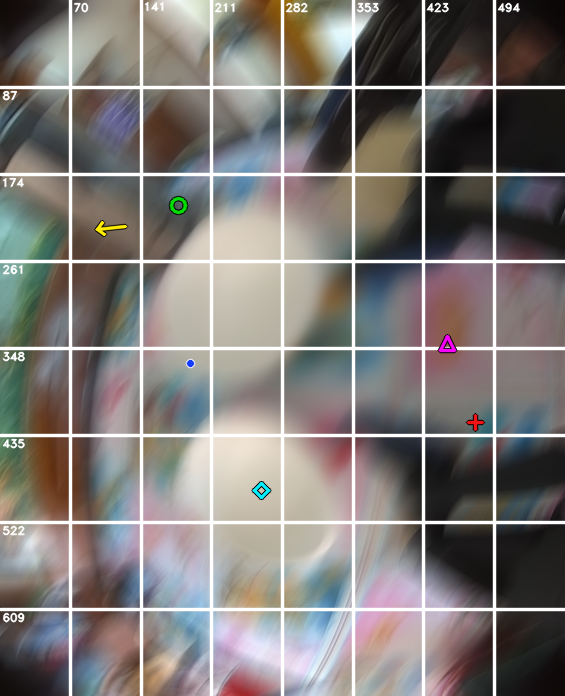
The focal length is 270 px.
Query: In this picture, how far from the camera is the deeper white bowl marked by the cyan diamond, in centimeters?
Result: 20.1 cm
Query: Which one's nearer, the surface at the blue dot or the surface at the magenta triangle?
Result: the surface at the magenta triangle
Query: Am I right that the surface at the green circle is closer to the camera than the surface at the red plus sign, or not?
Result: no
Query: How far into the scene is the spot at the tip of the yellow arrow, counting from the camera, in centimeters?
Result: 21.1 cm
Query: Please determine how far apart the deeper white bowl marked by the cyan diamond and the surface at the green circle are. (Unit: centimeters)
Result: 31.3 cm
